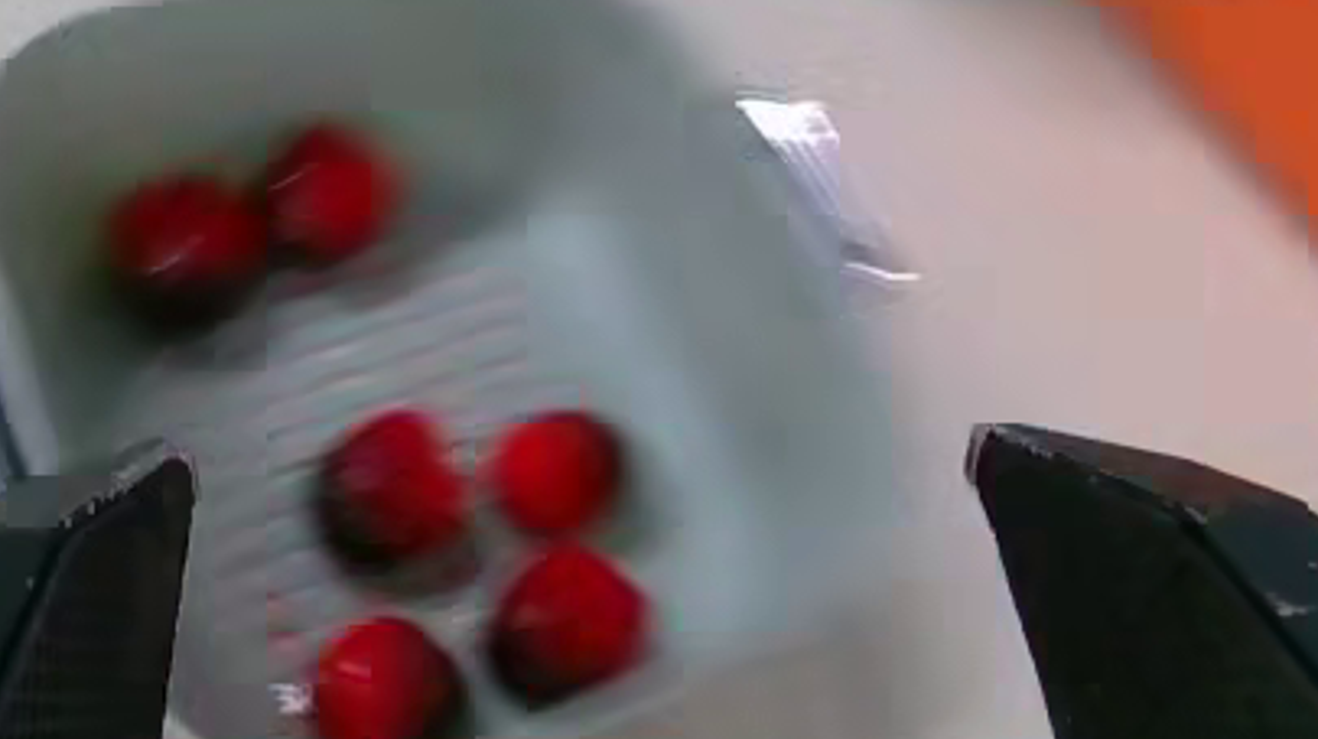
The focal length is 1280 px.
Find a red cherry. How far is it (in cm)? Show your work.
Location: (385, 678)
Edge pixels: (314, 696), (463, 696)
Size in the image = 463 - 314 = 149 px
Real size ≈ 2.5 cm
Depth = focal length × real size / size in the image = 1280 × 2.5 / 149 = 21.5 cm
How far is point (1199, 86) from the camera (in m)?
0.346
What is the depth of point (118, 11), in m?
0.216
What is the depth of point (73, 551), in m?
0.074
